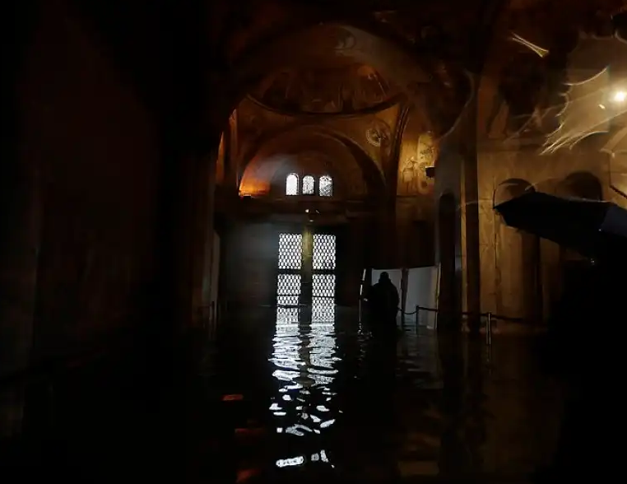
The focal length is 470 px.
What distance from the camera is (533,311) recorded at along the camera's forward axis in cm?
1020

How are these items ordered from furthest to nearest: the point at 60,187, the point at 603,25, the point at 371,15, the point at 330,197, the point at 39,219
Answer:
the point at 330,197 > the point at 371,15 > the point at 603,25 > the point at 60,187 > the point at 39,219

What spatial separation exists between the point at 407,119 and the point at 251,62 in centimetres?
813

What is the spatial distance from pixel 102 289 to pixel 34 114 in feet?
8.96

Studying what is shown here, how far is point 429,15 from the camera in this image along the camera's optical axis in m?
10.4

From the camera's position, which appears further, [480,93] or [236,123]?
[236,123]

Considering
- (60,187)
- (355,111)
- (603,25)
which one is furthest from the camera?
(355,111)

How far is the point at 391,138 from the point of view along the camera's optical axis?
1860cm

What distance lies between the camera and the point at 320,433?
3.47 metres

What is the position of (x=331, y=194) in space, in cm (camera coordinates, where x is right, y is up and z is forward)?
(82, 218, 2170)

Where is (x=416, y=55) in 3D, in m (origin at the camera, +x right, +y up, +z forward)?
(2.34, 4.22, 10.65)

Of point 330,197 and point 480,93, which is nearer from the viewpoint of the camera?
point 480,93

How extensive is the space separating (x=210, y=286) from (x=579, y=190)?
9.18 metres

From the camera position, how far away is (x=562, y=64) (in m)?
9.12

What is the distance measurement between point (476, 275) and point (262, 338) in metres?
4.66

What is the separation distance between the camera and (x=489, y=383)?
531cm

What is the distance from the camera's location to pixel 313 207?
2112 cm

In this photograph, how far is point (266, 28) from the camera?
10.9 metres

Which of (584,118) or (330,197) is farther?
(330,197)

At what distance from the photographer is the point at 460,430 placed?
358 cm

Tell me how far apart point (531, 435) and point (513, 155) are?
7.96 metres

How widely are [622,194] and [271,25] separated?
8520 millimetres

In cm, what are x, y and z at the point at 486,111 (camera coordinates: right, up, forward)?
(375, 283, 1017)
